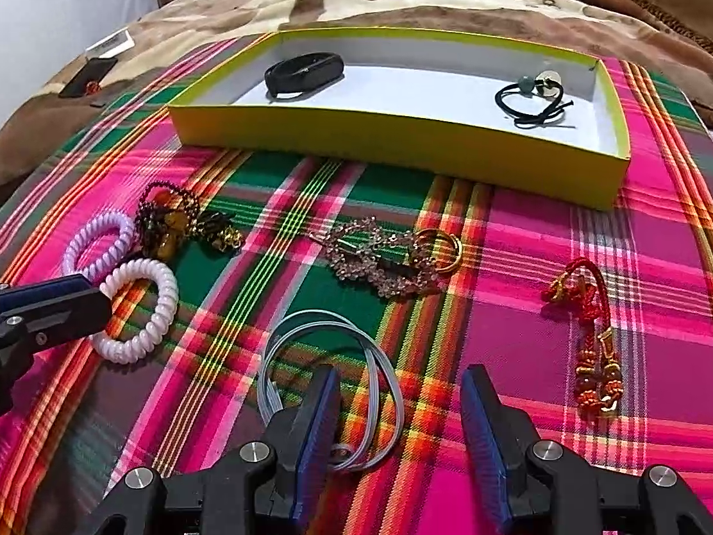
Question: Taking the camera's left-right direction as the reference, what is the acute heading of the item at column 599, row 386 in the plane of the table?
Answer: Approximately 77°.

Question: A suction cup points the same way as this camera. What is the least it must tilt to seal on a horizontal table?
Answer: Approximately 40°.

